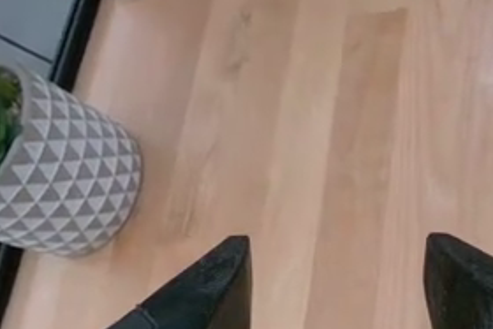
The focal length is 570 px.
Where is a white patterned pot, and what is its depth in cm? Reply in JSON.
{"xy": [51, 206], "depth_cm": 41.7}
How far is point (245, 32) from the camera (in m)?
0.497
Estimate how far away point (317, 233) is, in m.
0.393
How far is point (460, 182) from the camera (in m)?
0.359
